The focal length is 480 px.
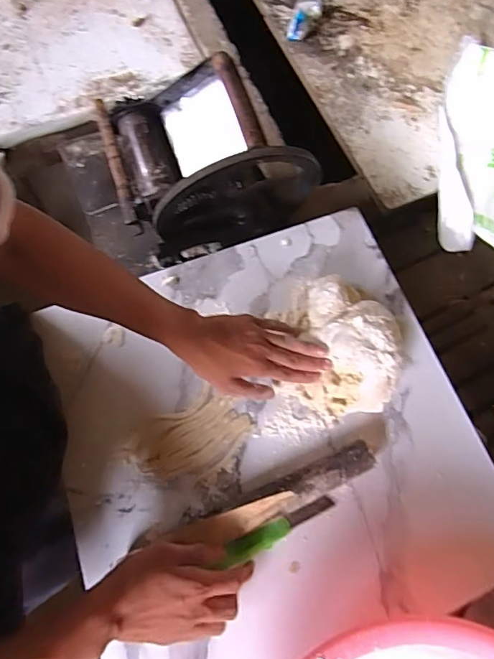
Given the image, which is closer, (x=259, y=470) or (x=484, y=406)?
(x=259, y=470)

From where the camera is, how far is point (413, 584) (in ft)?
2.00

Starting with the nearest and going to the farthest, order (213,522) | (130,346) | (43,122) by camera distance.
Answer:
(213,522) → (130,346) → (43,122)

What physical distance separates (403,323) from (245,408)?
24.6 cm

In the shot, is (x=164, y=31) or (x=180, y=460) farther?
(x=164, y=31)

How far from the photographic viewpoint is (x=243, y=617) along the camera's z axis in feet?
1.94

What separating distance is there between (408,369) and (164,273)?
1.165 ft

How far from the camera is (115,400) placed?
62.3cm

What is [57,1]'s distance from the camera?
0.99 meters

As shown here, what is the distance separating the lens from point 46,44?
0.96 m

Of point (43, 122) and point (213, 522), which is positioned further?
point (43, 122)

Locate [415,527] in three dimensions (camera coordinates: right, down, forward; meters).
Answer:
(0.200, 0.221, 0.627)

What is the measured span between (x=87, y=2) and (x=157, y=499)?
1077 mm

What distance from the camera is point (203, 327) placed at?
0.56 m

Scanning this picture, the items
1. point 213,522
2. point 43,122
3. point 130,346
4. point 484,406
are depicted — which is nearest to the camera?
point 213,522

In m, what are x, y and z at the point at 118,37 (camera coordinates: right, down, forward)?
(-0.299, -0.677, 0.986)

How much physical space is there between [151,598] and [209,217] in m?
0.45

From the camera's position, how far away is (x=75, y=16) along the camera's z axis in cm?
98.5

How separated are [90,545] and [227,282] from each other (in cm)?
34.1

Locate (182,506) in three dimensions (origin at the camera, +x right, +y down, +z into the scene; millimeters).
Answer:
(-75, 192, 607)

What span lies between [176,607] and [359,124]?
2.934 feet

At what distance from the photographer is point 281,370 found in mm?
597

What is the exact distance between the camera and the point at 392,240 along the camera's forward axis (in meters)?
1.13
